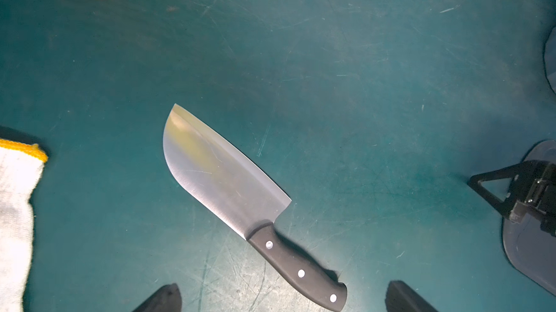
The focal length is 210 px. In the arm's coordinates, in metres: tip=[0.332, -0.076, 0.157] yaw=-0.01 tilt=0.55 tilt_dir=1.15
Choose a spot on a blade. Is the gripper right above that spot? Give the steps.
Blade: pixel (210, 168)
Spot straight below the gripper: (253, 214)
Error right in the image ≈ -0.044 m
Error up in the image ≈ 0.047 m
Image right, in the arm's axes = (cos(yaw), sin(yaw)) = (cos(-0.01), sin(-0.01)) = (1.000, -0.010)
Image up, in the arm's axes = (-sin(yaw), cos(yaw)) = (0.010, 1.000)
Move = error right × image right + error up × image up = -0.044 × (1.000, -0.010) + 0.047 × (0.010, 1.000) = (-0.044, 0.047) m
Target = tip + move = (0.332, -0.076) + (-0.044, 0.047) = (0.288, -0.029) m
Length of the move = √((-0.044)² + 0.047²) = 0.064 m
Lined up (within 0.02 m)? 0.064 ≥ 0.02, so no
